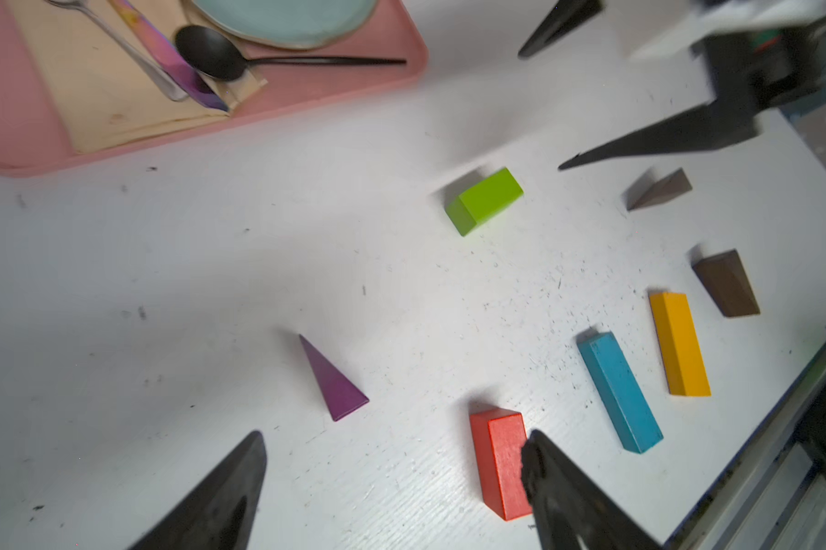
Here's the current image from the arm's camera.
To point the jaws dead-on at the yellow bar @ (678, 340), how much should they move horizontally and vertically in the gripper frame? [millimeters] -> right by 269 and down by 100
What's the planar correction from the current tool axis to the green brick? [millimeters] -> right by 78 and up by 16
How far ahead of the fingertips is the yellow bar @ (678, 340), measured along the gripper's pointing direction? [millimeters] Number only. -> 169
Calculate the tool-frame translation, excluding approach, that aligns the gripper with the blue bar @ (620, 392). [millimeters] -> right by 194 and down by 120
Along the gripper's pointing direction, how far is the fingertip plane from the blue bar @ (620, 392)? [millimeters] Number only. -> 129
